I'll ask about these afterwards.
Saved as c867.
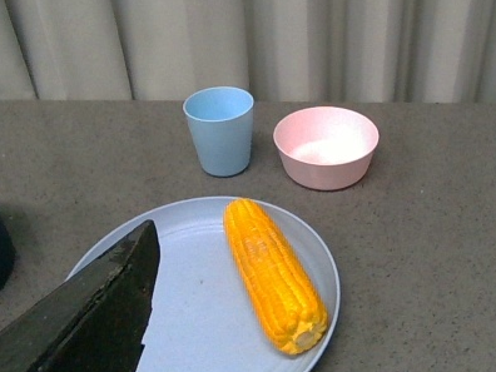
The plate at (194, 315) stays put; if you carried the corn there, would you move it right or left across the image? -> Left.
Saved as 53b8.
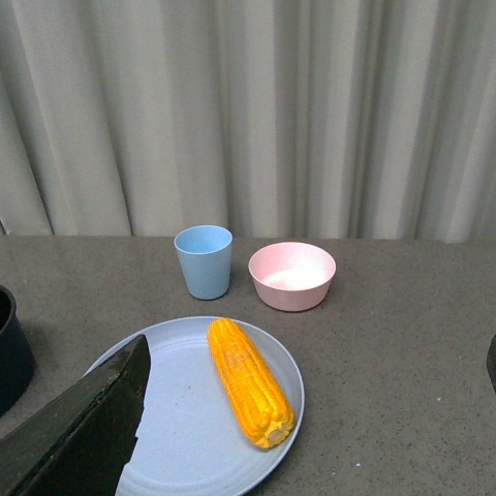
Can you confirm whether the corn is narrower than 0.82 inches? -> No.
